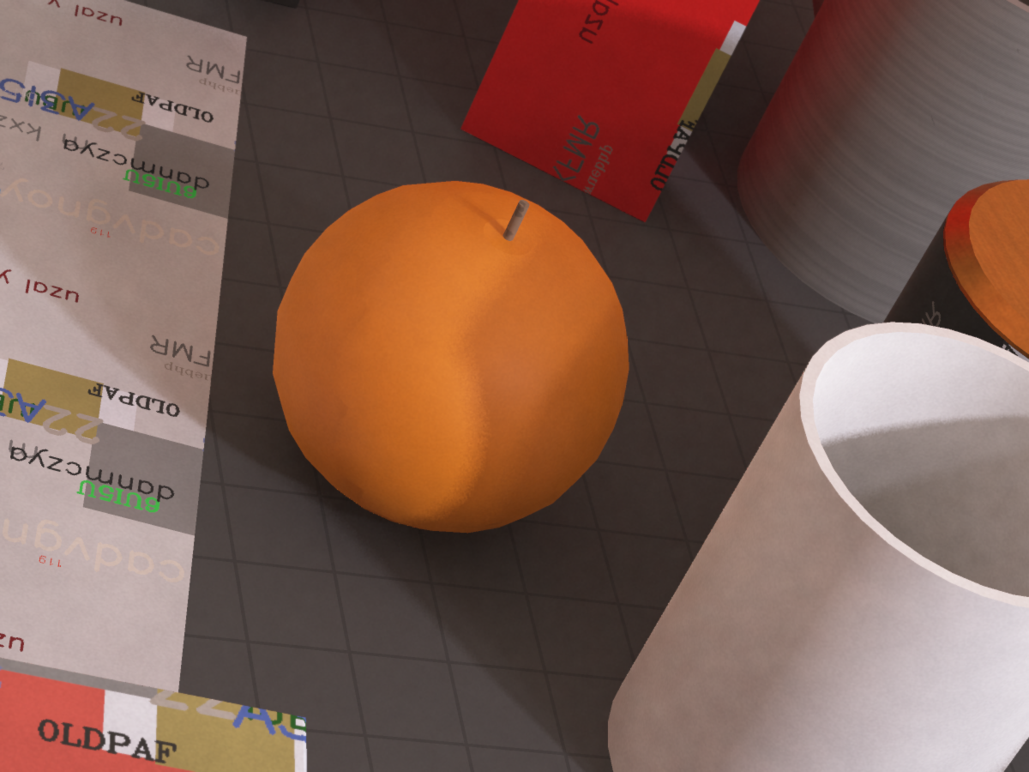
Q: For my depth test, please say which of the spot at (997, 731) and the spot at (198, 237) is the farther object.
A: The spot at (198, 237), by depth.
Q: From where this photo was taken, how far away is the spot at (881, 367)? A rough figure will do.
A: Depth: 26 inches.
Q: Please identify which of the spot at (508, 208) and the spot at (809, 3) is nearest the camera.
A: That's the spot at (508, 208).
Q: How far from the spot at (809, 3) is the spot at (881, 367)? A rough figure will do.
A: 12 inches
Q: What's the straight distance from the spot at (198, 237) over to the spot at (18, 642)? A rough figure will do.
A: I'd say 6 inches.
